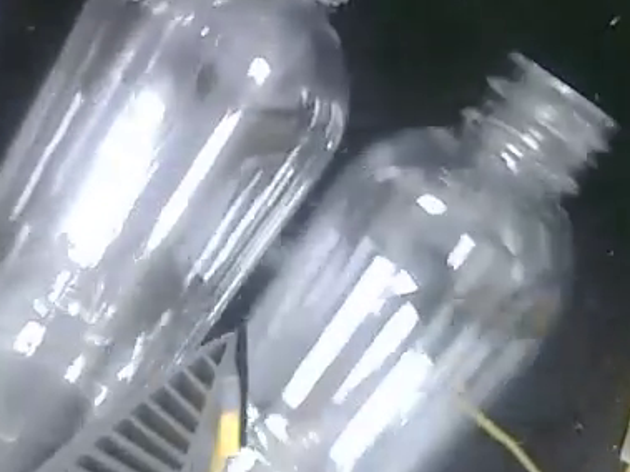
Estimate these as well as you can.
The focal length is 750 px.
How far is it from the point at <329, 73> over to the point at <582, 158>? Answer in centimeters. 5.0 cm
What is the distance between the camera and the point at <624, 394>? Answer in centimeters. 16.0 cm from the camera.
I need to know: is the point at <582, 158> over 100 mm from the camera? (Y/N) Y
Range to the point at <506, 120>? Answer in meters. Approximately 0.140 m.
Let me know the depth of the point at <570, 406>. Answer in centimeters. That's 16.2 cm.
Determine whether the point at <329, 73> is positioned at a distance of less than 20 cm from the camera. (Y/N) Y
